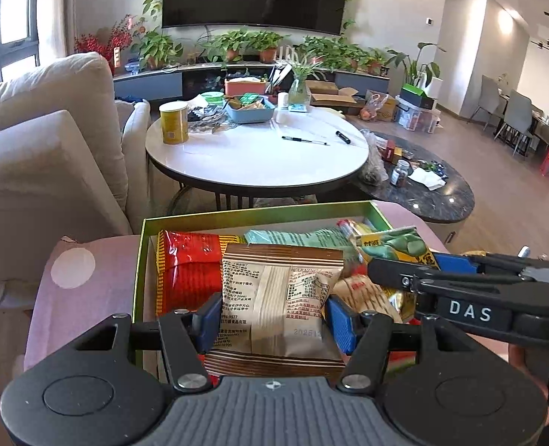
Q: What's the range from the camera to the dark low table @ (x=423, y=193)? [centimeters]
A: I'd say 84.6 centimeters.
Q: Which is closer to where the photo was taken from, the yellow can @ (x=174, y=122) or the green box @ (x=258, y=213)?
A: The green box is closer to the camera.
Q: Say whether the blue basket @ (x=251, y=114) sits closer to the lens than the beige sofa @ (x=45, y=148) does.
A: No.
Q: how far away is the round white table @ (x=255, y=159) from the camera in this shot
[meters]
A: Roughly 0.729 meters.
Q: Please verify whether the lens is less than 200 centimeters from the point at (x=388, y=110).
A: No.
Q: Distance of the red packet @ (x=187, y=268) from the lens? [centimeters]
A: It's 25.6 centimeters away.
